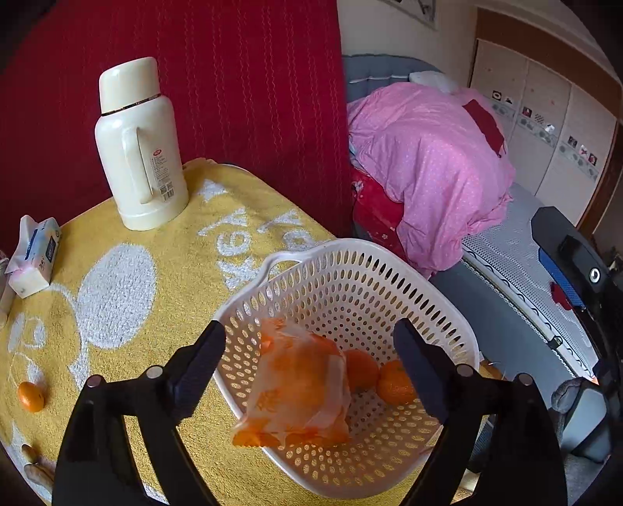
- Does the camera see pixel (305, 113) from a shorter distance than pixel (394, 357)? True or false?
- False
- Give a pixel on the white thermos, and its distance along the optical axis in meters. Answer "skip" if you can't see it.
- (135, 144), 0.190 m
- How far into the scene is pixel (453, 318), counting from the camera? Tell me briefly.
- Close to 0.162 m.
